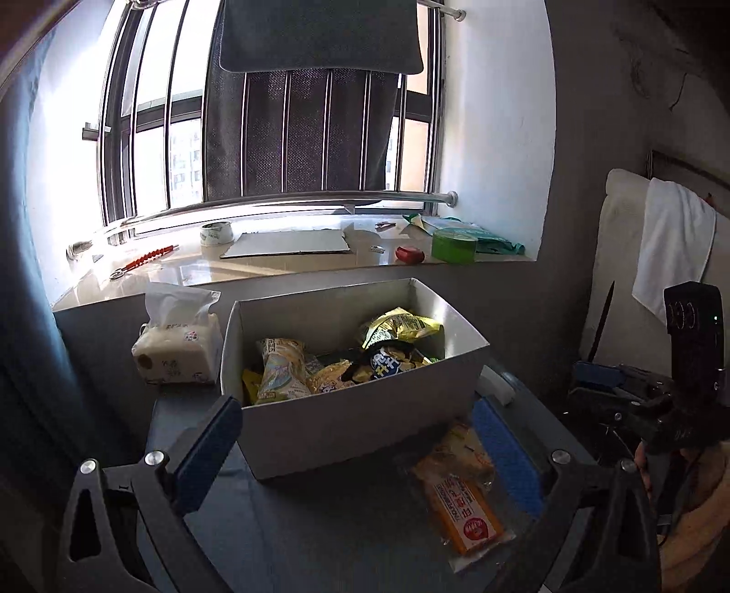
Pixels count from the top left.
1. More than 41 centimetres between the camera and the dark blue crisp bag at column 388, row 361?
No
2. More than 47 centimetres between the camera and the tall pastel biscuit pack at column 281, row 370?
No
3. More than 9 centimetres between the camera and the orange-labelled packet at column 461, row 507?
Yes
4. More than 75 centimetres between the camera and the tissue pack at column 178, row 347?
No
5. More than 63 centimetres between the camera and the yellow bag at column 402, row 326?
No
